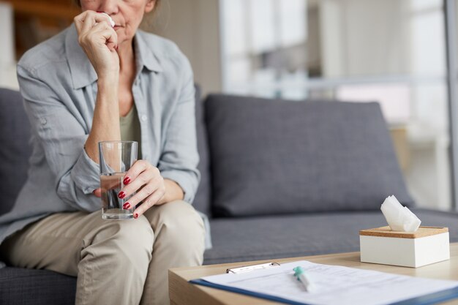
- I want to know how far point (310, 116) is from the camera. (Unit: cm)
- 355 cm
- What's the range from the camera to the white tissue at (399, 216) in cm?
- 202 cm
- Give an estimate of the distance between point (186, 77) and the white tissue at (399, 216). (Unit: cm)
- 108 cm
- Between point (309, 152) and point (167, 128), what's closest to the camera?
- Point (167, 128)
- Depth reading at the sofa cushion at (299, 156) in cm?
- 345 cm
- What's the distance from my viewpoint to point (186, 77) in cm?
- 289 cm
